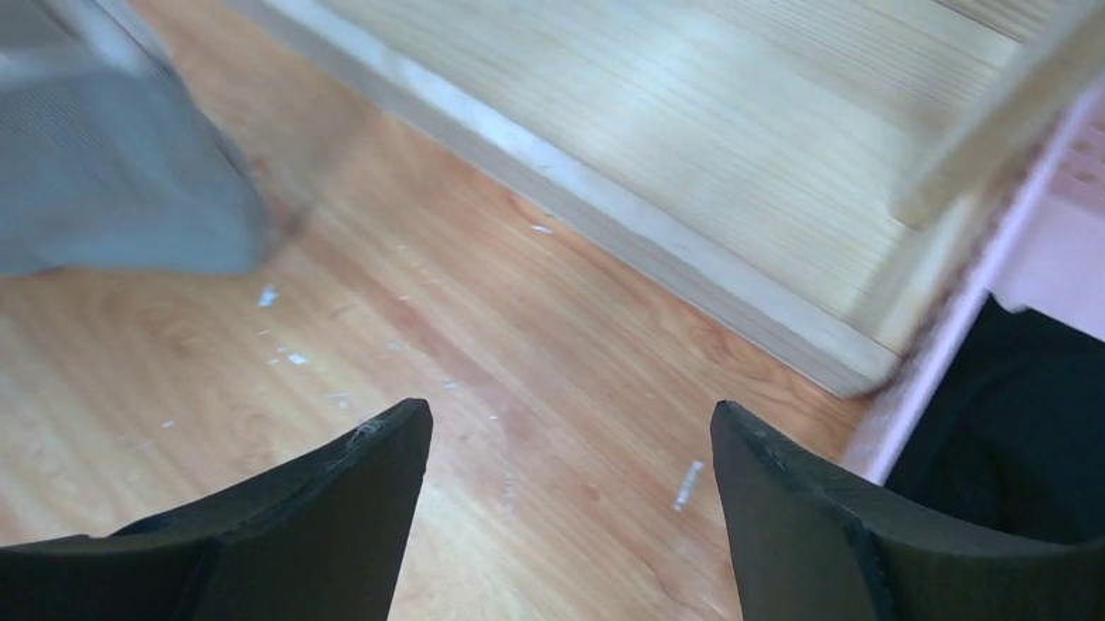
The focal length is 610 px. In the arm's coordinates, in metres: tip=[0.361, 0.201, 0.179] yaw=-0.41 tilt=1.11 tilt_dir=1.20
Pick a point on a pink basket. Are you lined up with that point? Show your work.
Pink basket: pixel (1088, 251)
Going straight down, the gripper lands at: (608, 453)
Error right in the image ≈ 0.245 m
Error up in the image ≈ 0.100 m
Image right, in the arm's axes = (cos(yaw), sin(yaw)) = (cos(-0.41), sin(-0.41)) = (0.917, -0.399)
Image up, in the arm's axes = (-sin(yaw), cos(yaw)) = (0.399, 0.917)
Move = error right × image right + error up × image up = 0.245 × (0.917, -0.399) + 0.100 × (0.399, 0.917) = (0.265, -0.006) m
Target = tip + move = (0.361, 0.201) + (0.265, -0.006) = (0.626, 0.195) m
Length of the move = √(0.265² + (-0.006)²) = 0.265 m
Lined up (within 0.02 m)? 0.265 ≥ 0.02, so no
